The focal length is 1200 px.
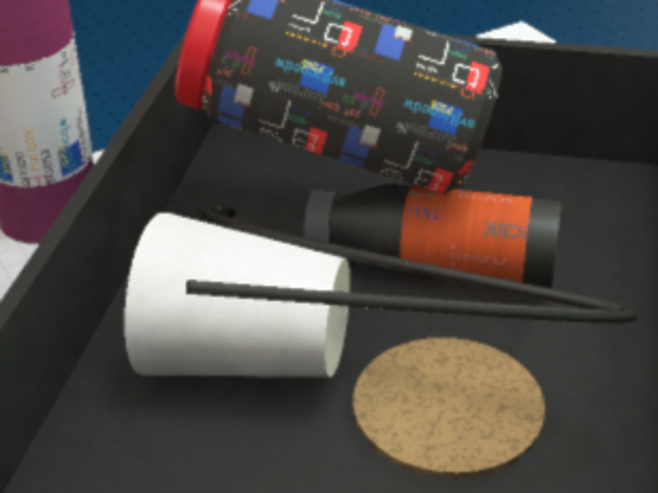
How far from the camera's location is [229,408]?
56.5 centimetres

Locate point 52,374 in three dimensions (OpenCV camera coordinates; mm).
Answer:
(-131, 61, 563)

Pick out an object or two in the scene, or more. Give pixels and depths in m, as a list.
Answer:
- cup [227,325]: 0.532 m
- coaster [449,408]: 0.557 m

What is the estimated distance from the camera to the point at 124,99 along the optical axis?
7.451 ft

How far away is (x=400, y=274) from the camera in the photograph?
2.112ft

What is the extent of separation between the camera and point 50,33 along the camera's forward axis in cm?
60.9

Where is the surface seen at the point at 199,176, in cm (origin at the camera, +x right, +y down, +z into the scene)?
(-7.9, -4.3, 72.4)

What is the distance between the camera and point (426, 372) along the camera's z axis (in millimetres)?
577

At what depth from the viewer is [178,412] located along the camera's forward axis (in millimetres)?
563

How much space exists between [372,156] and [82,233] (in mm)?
147

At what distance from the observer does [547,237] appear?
602mm

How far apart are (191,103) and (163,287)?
114 millimetres

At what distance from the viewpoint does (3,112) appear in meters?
0.624

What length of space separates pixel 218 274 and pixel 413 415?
111mm
